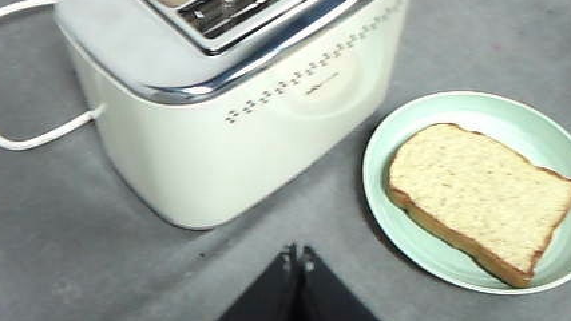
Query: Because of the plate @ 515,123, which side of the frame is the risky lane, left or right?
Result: Right
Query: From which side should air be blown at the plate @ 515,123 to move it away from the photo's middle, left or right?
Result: Left
